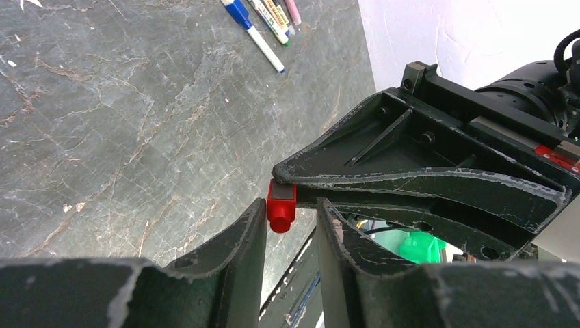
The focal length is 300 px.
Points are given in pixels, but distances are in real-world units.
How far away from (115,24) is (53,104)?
75mm

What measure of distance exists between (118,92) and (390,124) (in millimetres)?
192

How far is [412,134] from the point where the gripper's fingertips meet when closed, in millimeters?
77

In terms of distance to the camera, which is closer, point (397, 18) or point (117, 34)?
point (117, 34)

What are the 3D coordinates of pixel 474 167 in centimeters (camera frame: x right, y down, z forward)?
(8.5, 0.1, 13.9)

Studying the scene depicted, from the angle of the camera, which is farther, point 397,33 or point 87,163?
point 397,33

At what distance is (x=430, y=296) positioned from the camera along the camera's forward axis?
3.2 cm

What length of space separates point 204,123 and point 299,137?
164 mm

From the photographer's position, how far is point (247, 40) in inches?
13.08

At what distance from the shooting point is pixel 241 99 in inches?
12.71

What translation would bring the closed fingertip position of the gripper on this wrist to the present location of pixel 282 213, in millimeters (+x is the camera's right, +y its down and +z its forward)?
(-4, 3, -19)

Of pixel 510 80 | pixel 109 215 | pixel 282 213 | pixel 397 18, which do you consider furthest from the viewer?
pixel 397 18

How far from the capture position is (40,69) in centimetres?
17.8

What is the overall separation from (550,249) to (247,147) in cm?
26.3

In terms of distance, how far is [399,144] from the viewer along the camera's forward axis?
0.530ft

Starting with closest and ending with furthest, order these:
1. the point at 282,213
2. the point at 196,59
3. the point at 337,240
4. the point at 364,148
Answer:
the point at 337,240, the point at 282,213, the point at 364,148, the point at 196,59

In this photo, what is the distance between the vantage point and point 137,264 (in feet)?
0.110

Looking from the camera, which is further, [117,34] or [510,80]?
[117,34]

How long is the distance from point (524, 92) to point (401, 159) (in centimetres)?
8.7

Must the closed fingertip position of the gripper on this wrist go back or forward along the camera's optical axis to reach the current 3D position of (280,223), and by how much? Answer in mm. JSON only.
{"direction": "back", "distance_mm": 19}

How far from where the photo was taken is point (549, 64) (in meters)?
0.194

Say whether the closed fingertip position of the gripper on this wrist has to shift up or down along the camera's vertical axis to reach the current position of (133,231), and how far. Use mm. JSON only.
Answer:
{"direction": "down", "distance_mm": 32}

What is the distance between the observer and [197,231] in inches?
10.61

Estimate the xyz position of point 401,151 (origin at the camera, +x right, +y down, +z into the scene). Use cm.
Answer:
(5.7, -0.7, 15.7)

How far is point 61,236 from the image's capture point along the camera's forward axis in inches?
7.27

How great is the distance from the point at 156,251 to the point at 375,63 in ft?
2.071

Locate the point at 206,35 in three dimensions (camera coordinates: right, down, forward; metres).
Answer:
(-0.085, -0.125, 0.284)
